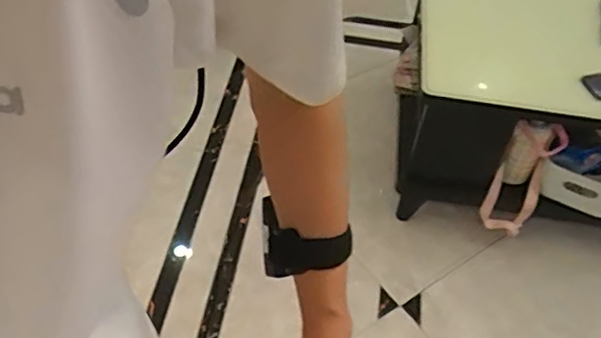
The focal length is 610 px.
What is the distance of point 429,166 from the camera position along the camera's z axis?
5.251 feet

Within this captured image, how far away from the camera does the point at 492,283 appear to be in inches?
61.09

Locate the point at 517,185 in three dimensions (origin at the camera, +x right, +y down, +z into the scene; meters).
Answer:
(0.543, 0.041, 1.552)

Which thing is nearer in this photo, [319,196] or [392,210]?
[319,196]

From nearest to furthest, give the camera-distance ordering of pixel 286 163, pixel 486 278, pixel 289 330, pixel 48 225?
pixel 48 225, pixel 286 163, pixel 289 330, pixel 486 278

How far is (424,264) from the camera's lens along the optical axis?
5.325ft

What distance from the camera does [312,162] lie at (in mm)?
431

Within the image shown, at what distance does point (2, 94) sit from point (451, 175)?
144.7cm

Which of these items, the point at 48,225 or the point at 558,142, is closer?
the point at 48,225

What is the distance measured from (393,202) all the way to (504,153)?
33.9 centimetres

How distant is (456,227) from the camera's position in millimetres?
1633

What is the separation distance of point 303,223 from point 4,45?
28.6 centimetres

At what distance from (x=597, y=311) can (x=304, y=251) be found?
1.238m

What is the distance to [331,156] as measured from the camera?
429mm

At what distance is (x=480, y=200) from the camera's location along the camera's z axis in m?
1.526

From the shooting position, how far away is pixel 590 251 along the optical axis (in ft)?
5.355

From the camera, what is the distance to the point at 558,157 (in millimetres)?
1567

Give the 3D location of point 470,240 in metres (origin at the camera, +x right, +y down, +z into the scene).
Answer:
(0.444, 0.187, 1.618)

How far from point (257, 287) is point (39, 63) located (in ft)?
4.473

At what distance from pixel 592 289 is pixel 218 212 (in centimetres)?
95.9

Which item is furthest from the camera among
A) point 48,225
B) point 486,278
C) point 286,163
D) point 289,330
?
point 486,278

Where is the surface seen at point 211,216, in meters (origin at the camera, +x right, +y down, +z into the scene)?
(-0.234, 0.126, 1.608)
